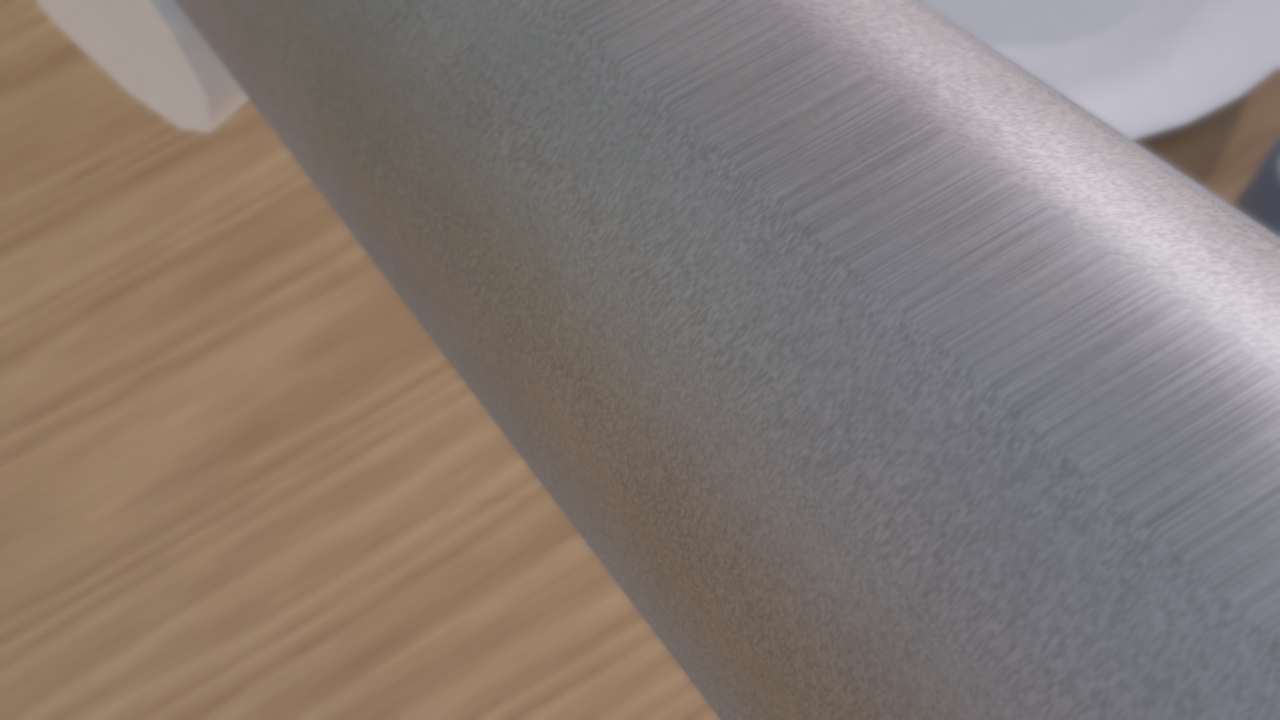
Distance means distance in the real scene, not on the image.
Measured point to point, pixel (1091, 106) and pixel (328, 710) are 24.3cm apart.
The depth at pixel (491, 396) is 22.3cm.
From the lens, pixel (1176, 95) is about 51.7cm away.
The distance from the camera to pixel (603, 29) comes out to 21.3cm.
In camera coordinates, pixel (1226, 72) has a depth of 51.9cm.
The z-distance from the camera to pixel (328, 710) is 47.7cm.
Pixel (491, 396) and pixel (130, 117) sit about 33.8cm from each other.
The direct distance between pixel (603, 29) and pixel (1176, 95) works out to 33.7cm.
